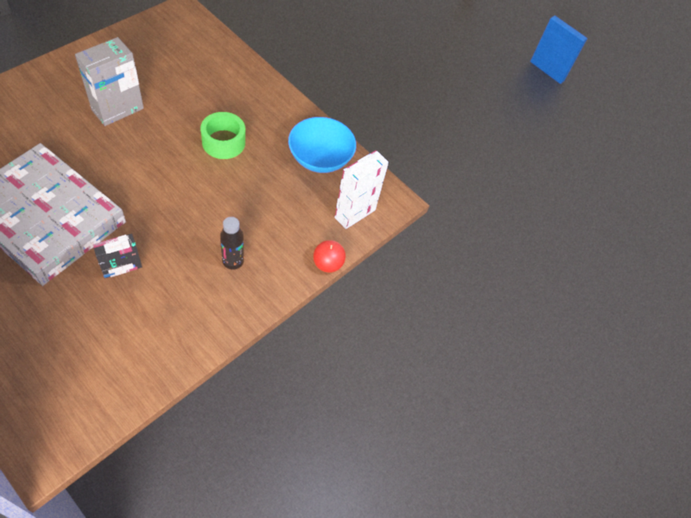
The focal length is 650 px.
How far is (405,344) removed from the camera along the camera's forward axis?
2274 millimetres

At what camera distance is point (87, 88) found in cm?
143.4

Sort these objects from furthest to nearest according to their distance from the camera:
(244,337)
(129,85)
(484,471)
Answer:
1. (484,471)
2. (129,85)
3. (244,337)

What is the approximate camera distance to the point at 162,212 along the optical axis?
1387 millimetres

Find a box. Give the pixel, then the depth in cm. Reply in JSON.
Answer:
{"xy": [110, 80], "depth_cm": 140.3}

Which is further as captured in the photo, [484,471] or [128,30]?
[484,471]

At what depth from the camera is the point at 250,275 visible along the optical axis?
133.3 centimetres

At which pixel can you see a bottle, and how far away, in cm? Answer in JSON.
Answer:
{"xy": [231, 244], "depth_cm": 125.4}

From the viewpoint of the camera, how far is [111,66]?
1378 mm

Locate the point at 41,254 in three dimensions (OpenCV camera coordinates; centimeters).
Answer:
(-58.9, -0.9, 124.8)

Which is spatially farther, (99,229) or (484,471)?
(484,471)

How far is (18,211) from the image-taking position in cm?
129.1

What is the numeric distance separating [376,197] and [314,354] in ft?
3.10

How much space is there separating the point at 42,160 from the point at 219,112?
0.39 metres

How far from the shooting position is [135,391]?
3.872 feet

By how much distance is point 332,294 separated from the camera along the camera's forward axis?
2341 mm

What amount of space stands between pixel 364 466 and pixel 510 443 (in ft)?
1.63

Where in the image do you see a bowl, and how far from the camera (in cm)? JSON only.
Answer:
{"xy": [321, 144], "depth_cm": 153.4}

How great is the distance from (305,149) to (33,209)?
59.8cm

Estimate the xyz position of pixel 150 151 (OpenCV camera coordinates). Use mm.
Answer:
(-443, -245, 1468)
